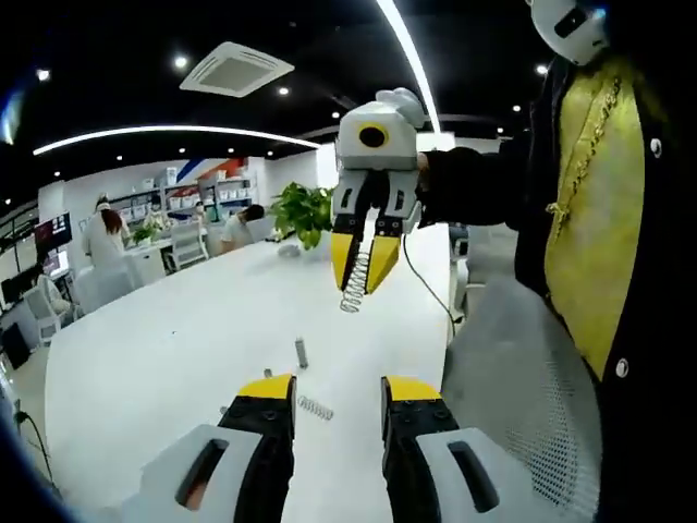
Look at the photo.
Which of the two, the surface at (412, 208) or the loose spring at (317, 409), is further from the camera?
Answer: the loose spring at (317, 409)
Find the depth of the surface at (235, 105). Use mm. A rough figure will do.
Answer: 2914 mm
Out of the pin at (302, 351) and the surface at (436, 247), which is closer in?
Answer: the pin at (302, 351)
